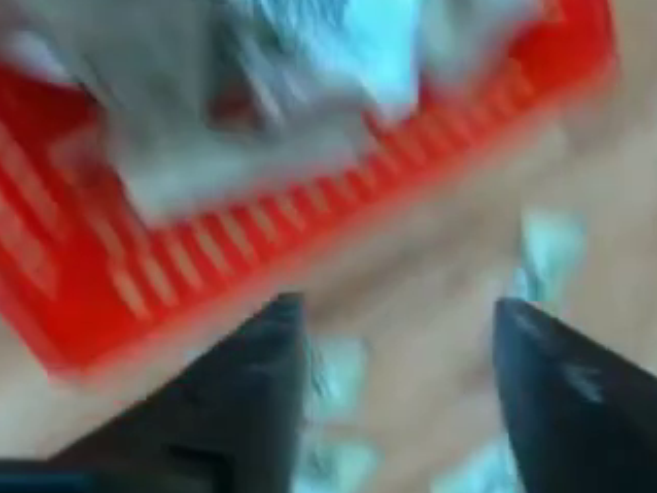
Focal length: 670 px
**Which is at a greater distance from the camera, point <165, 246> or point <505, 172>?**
point <505, 172>

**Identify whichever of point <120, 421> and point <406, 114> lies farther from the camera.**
point <406, 114>

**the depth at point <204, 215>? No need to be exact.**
approx. 17 centimeters

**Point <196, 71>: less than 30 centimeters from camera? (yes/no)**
yes

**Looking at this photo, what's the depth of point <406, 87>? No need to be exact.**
approx. 16 centimeters

